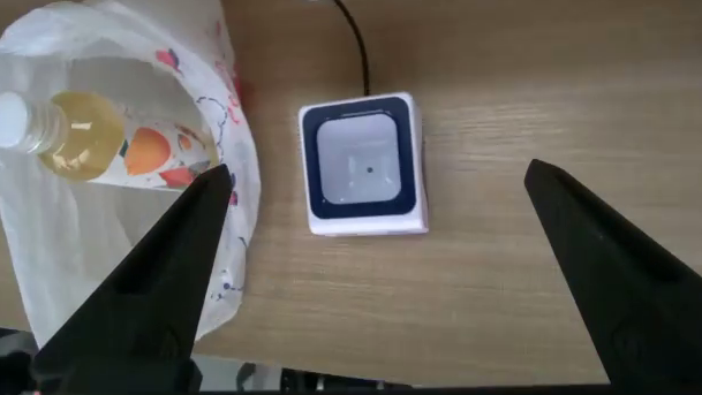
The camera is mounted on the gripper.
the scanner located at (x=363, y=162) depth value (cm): 30
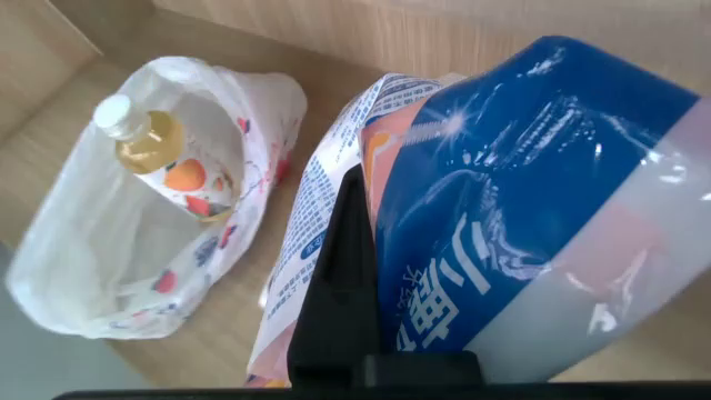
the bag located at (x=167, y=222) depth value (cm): 47
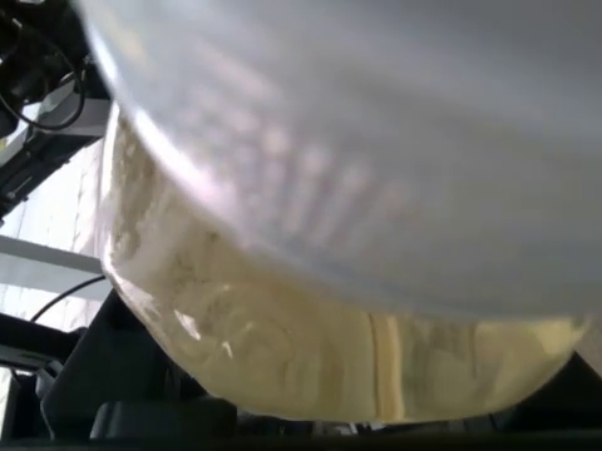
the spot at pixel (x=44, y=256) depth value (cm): 167
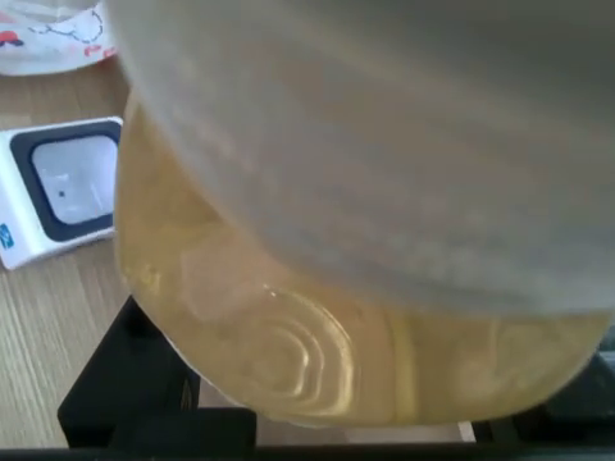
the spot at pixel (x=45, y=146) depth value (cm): 30
